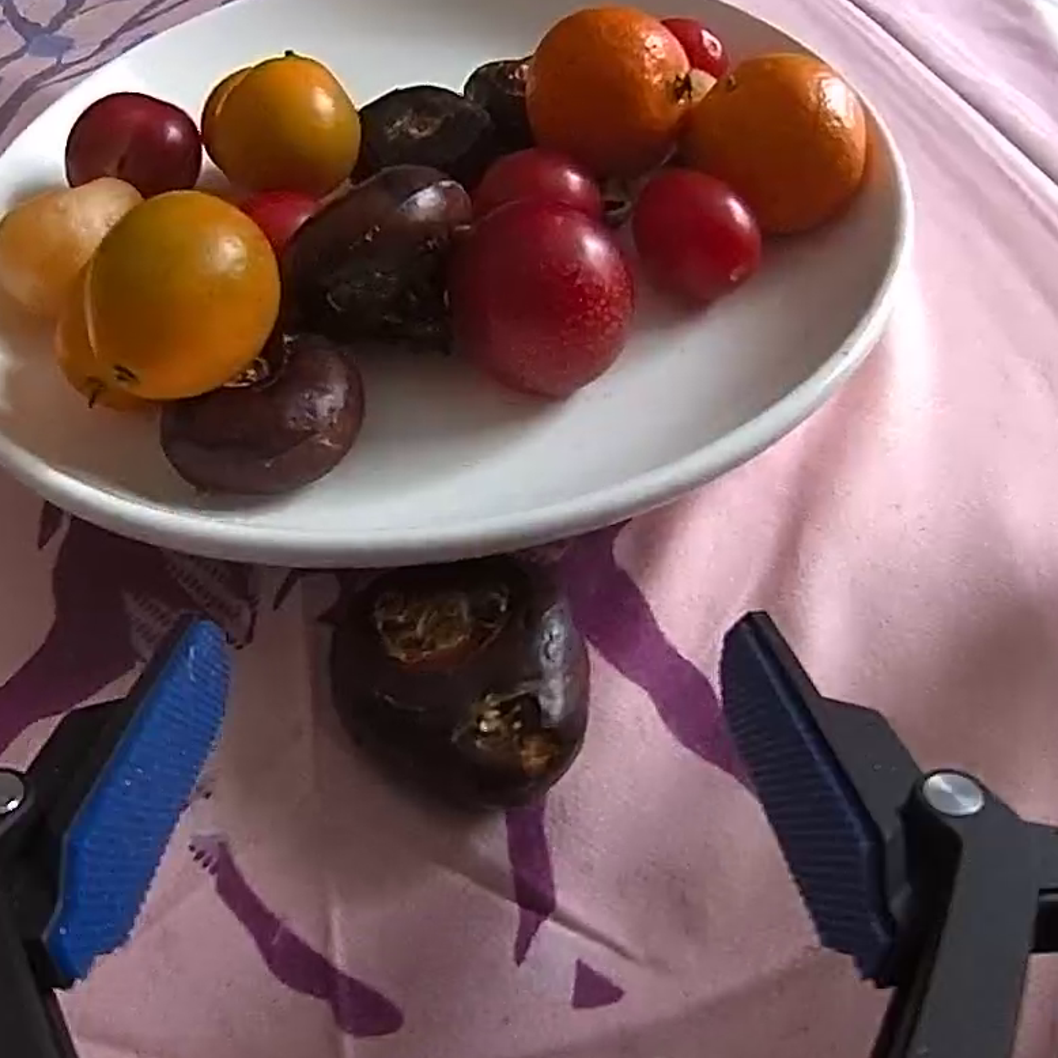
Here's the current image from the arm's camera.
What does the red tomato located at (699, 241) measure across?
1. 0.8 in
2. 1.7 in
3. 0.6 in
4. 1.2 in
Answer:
4
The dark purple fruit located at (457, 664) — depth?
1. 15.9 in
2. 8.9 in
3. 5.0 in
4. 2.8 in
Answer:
3
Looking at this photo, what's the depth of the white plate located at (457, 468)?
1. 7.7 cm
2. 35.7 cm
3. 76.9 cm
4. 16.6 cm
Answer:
4
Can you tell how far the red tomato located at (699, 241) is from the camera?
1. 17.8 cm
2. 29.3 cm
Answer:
1
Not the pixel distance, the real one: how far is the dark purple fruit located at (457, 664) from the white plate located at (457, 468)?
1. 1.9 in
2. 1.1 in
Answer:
1
